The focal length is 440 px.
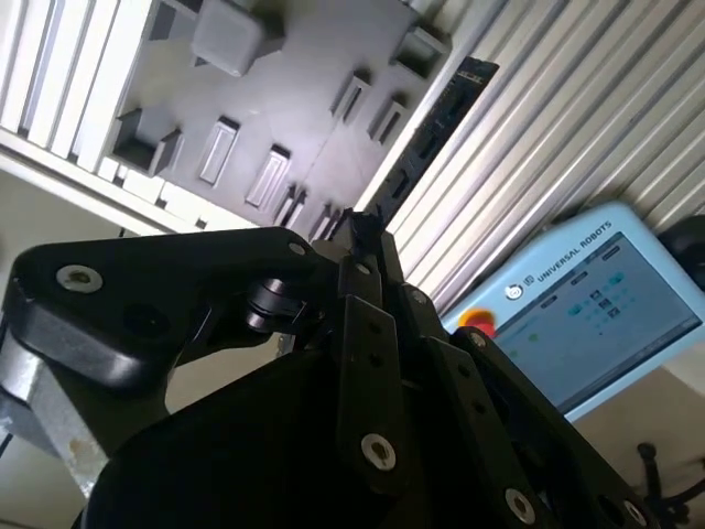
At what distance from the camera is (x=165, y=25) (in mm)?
311

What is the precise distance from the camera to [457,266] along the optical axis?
1.443ft

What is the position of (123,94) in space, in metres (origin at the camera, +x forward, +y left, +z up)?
(0.348, 0.183, 0.137)

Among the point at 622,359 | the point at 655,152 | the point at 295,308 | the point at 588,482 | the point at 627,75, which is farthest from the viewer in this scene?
the point at 622,359

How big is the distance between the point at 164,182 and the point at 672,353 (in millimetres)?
547

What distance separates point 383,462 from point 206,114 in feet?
1.14

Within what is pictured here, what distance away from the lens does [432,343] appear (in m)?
0.10

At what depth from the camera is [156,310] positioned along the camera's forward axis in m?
0.07

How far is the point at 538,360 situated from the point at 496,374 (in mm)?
406

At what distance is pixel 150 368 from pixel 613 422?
211.9 cm

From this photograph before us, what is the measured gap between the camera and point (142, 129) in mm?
358

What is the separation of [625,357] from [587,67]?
0.30 m

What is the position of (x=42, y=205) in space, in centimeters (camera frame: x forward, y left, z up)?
(39.6, 28.4, 5.3)

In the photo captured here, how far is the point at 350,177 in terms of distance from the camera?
1.257 ft

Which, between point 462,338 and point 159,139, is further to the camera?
point 159,139

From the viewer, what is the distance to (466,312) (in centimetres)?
42.8

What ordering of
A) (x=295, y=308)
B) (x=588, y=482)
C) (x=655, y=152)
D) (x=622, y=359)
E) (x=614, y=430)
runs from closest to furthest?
(x=588, y=482) < (x=295, y=308) < (x=655, y=152) < (x=622, y=359) < (x=614, y=430)

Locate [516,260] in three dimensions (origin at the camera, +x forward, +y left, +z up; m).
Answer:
(0.406, -0.154, 0.003)

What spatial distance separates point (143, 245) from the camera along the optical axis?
0.09 m

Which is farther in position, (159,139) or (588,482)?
(159,139)

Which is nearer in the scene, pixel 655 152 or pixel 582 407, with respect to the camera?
pixel 655 152

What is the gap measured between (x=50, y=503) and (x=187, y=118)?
1952 mm

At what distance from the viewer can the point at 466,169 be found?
391 mm
